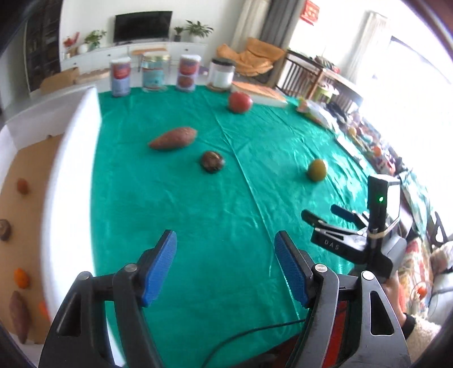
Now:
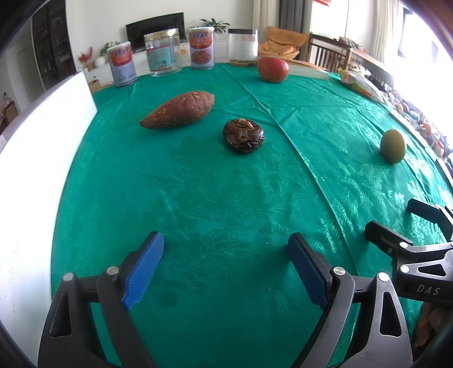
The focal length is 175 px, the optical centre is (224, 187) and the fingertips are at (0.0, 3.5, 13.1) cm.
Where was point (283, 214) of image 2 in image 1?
[231, 207]
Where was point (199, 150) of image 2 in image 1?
[186, 168]
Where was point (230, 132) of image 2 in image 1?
[205, 160]
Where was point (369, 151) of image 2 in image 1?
[296, 172]
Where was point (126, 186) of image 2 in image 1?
[143, 188]
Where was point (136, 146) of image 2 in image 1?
[144, 160]
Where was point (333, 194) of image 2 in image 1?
[260, 198]
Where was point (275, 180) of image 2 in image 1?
[227, 189]
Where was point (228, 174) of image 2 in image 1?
[203, 185]
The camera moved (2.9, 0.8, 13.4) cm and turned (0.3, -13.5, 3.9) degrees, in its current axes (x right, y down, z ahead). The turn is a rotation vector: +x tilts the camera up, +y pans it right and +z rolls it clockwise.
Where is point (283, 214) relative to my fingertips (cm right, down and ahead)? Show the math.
Match in image 1: (231, 207)
Lens distortion: small
Without the rotation = (231, 207) rotated by (-0.3, 13.5, -3.9) degrees = (275, 207)
Parallax in x = 275 − 283 = -8 px, too small to triangulate
Depth ≈ 13.0 cm
Right of the camera ≈ 4.6 cm
Down from the camera ≈ 2.1 cm
From the fingertips = (right, down, depth) − fingertips = (4.6, 2.1, 13.0) − (0.0, 3.5, 13.1) = (4.6, -1.4, -0.1) cm
Between the fingers? maybe
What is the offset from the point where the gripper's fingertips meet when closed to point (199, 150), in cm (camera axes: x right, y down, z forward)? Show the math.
Match in image 1: (186, 168)
Lens distortion: small
Without the rotation = (186, 168) rotated by (-0.3, 13.5, -3.9) degrees = (227, 171)
Parallax in x = 227 − 199 = 28 px
Pixels from centre = 227 − 224 = 3 px
Depth = (focal length × move right − pixels from centre × move ahead) ÷ parallax = (175 × 2.9 − 3 × 13.4) ÷ 28 = (507.5 − 40.2) ÷ 28 = 467.3 ÷ 28 = 16.7 cm
Right of the camera = (x − centre x) × depth ÷ focal length = (199 − 224) × 16.7 ÷ 175 = -2.4 cm
Down from the camera = (y − centre y) × depth ÷ focal length = (150 − 187) × 16.7 ÷ 175 = -3.5 cm
From the fingertips = (right, down, depth) − fingertips = (-2.4, -3.5, 16.7) − (0.0, 3.5, 13.1) = (-2.4, -7.0, 3.6) cm
Between the fingers? no
